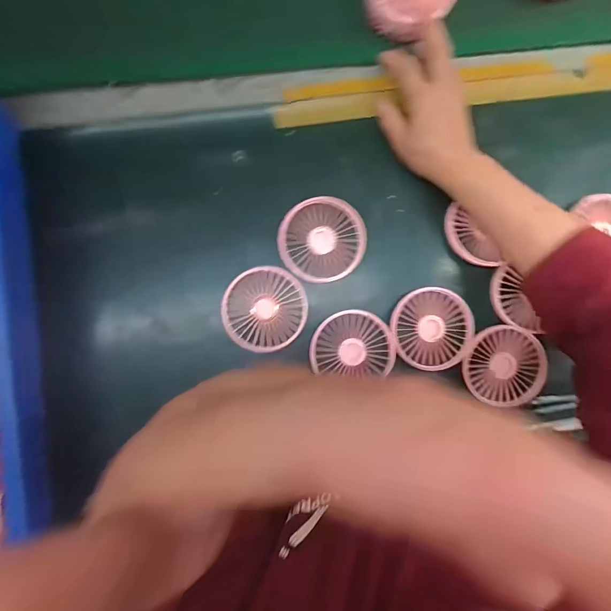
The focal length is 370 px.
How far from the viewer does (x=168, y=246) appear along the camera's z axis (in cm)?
45.1

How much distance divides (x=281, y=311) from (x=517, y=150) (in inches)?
12.96

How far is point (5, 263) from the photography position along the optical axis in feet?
1.08

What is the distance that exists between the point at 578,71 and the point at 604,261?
0.27 meters

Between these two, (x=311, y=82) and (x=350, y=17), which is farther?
(x=350, y=17)

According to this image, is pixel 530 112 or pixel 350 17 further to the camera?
pixel 350 17

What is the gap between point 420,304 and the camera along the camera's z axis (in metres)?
0.40

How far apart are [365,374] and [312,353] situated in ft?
0.21

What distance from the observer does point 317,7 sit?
20.72 inches

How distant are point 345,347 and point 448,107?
0.873 ft

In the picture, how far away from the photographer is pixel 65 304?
1.292 feet

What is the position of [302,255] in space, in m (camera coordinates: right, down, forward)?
(-0.003, -0.054, 0.398)

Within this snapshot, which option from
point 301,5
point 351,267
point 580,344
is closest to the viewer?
point 580,344

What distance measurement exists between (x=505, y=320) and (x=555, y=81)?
282 mm

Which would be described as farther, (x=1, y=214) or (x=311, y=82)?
(x=311, y=82)

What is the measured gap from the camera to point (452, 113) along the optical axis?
37.2 centimetres

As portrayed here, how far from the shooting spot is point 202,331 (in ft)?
1.63

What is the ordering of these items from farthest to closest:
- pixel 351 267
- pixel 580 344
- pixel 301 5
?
pixel 301 5 → pixel 351 267 → pixel 580 344

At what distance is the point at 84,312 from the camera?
0.43 meters

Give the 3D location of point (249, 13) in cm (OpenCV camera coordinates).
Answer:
(-7.3, -38.1, 48.1)

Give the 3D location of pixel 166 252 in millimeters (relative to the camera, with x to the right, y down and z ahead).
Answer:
(-168, -64, 446)

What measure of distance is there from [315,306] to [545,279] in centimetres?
22.0

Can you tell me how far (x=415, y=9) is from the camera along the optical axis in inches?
15.24
